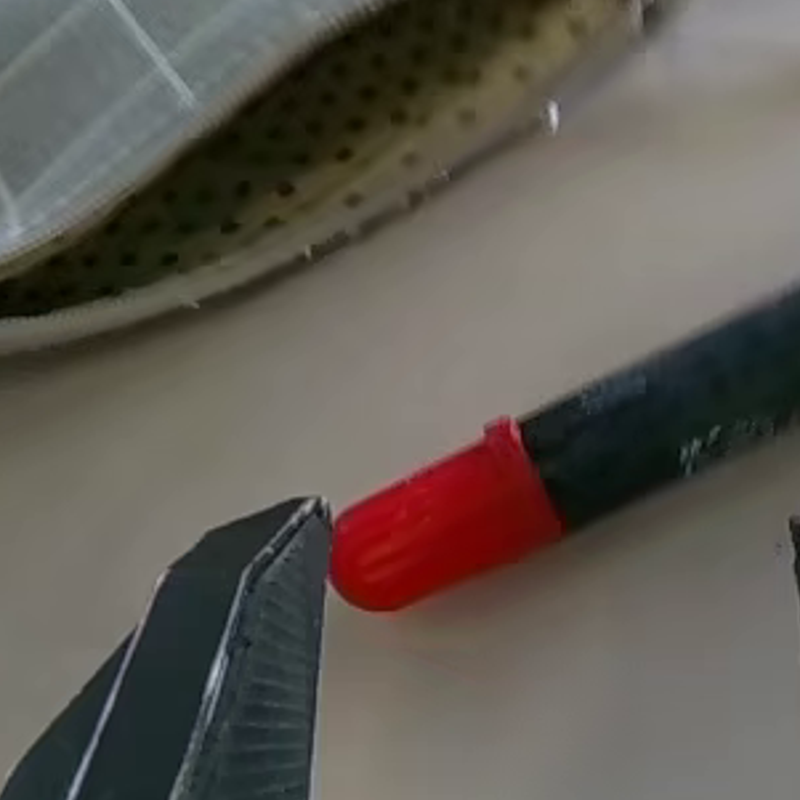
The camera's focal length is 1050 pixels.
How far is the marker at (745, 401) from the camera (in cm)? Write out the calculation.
Physical size ≈ 1.8 cm
Edge pixels: (710, 327), (765, 442)
Size in the image = sqrt((765 - 710)^2 + (442 - 327)^2) = 127 px
Depth = focal length * physical size / size in the image = 1050 * 1.8 / 127 = 14.9 cm
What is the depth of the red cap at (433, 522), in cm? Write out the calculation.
Physical size ≈ 1.5 cm
Edge pixels: (411, 478), (461, 577)
Size in the image = sqrt((461 - 411)^2 + (577 - 478)^2) = 111 px
Depth = focal length * physical size / size in the image = 1050 * 1.5 / 111 = 14.2 cm
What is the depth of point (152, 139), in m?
0.188
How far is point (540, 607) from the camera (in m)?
0.144
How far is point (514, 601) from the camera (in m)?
0.145
